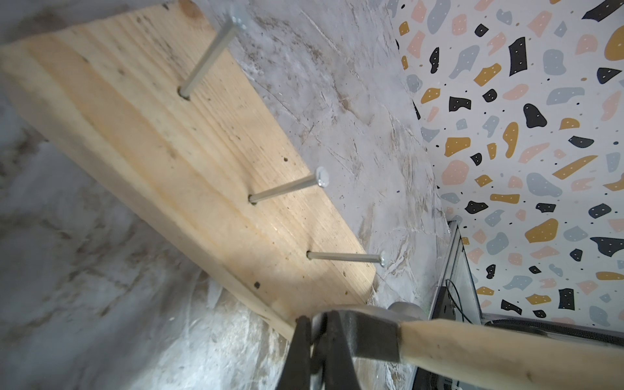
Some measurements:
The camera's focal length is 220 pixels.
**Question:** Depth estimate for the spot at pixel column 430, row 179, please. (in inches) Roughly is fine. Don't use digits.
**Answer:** eighteen inches

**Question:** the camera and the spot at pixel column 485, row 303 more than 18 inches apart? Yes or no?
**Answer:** yes

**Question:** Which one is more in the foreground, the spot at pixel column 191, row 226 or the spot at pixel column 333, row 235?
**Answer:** the spot at pixel column 191, row 226

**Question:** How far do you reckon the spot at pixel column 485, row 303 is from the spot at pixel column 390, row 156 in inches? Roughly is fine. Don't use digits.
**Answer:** twenty-two inches

